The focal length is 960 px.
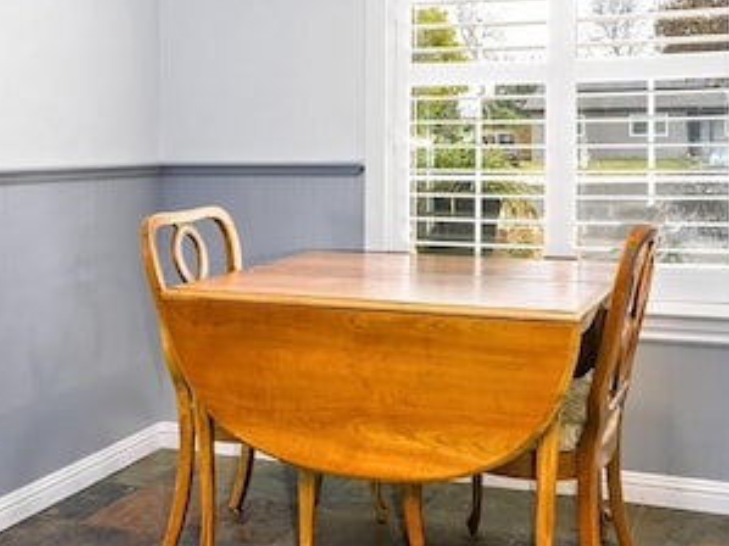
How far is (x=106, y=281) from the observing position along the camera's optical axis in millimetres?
3122

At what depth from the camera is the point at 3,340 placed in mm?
2717

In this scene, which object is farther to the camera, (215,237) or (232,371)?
(215,237)

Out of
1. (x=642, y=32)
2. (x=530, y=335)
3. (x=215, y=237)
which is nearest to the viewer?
(x=530, y=335)

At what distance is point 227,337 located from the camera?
2098 millimetres

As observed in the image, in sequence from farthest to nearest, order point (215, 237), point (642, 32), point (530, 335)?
point (215, 237) → point (642, 32) → point (530, 335)

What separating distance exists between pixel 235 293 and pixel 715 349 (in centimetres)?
145

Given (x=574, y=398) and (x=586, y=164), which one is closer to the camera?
(x=574, y=398)

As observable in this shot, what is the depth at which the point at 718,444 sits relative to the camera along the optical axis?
2.74m

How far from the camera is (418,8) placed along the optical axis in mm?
2999

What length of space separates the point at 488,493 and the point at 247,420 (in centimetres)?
111

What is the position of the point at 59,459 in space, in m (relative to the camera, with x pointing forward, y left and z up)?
(2.95, 0.91, -0.56)

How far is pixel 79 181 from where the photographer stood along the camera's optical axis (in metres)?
2.97

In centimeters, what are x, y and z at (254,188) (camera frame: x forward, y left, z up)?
(323, 37, 29)

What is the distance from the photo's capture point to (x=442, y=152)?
9.85 feet

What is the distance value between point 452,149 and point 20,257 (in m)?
1.31

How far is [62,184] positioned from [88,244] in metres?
0.23

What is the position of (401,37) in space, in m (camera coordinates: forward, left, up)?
(3.02, -0.12, 0.75)

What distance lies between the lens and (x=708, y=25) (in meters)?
2.66

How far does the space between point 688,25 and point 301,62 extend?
123cm

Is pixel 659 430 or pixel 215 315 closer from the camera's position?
pixel 215 315

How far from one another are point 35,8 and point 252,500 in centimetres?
157

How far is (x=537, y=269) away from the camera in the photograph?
8.01ft
